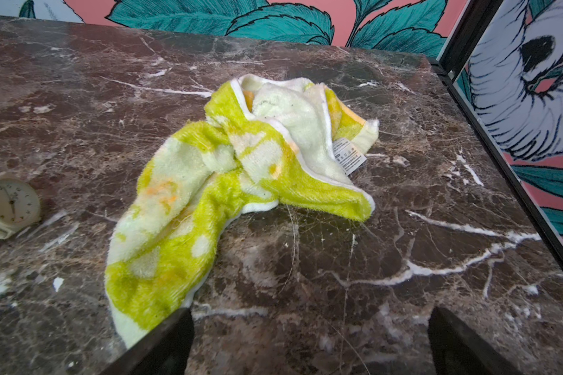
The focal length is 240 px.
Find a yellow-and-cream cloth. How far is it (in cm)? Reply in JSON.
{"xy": [242, 162], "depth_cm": 16.9}
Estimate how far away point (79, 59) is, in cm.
27.4
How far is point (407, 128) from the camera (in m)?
0.268
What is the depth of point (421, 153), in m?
0.246
